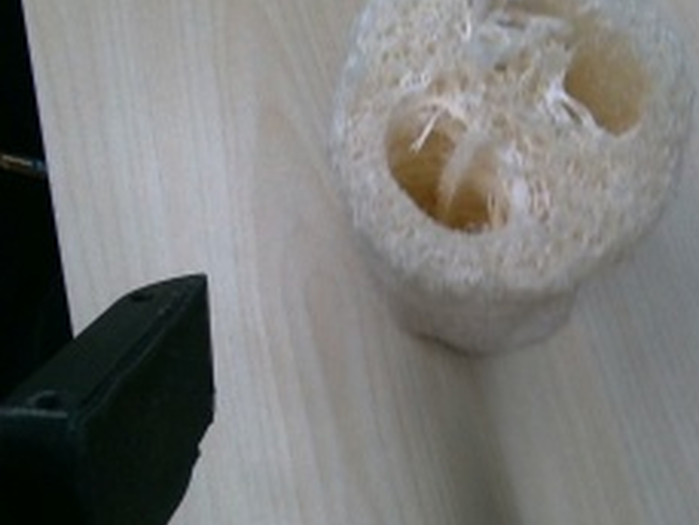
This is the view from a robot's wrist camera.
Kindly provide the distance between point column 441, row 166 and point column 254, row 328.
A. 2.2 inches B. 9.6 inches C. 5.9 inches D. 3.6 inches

D

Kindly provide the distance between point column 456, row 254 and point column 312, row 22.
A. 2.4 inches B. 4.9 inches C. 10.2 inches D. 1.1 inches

B

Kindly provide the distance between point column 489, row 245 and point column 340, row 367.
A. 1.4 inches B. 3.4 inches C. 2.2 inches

B

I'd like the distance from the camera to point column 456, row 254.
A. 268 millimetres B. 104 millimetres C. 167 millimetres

B

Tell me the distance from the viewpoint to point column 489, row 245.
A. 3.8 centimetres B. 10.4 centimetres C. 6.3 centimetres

B

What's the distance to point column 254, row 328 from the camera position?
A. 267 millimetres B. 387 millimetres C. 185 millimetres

C

